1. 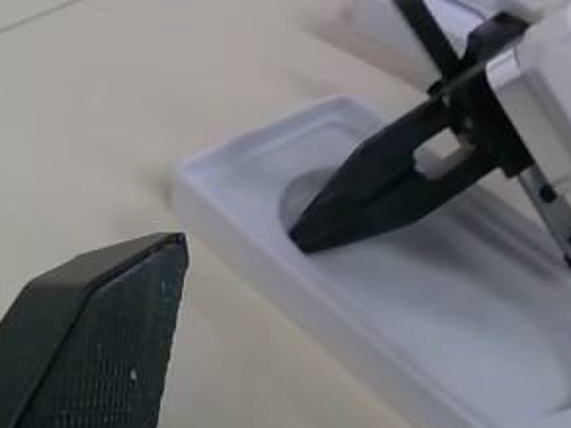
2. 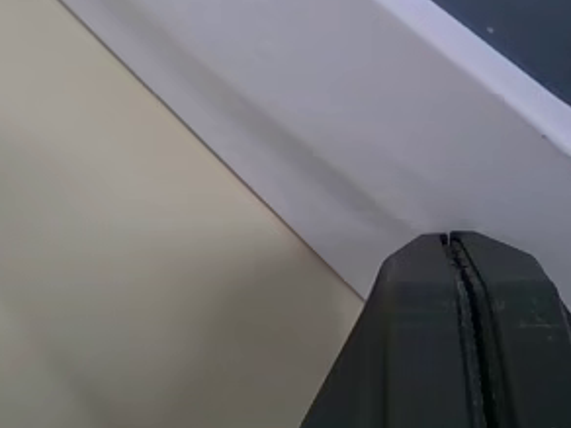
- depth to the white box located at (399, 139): 0.098m
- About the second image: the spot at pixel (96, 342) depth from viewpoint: 0.096m
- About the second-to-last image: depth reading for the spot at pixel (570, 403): 0.238m
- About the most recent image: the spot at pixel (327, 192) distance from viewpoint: 0.110m
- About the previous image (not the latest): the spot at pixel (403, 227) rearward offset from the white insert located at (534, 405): 0.048m
